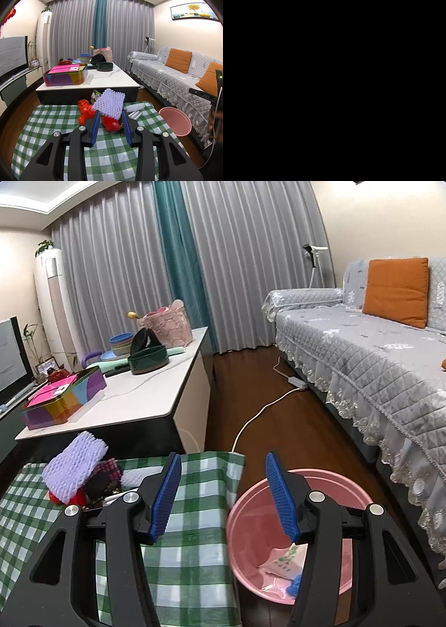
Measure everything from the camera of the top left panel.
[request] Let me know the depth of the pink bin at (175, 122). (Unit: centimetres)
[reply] Approximately 45.7 cm.
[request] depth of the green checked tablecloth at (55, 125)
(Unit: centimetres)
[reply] About 28.8 cm.
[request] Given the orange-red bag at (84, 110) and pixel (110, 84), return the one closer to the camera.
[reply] The orange-red bag at (84, 110), by the look of it.
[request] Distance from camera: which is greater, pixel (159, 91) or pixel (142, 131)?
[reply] The more distant is pixel (159, 91).
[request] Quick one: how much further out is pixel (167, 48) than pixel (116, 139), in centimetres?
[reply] 114.5 cm farther.
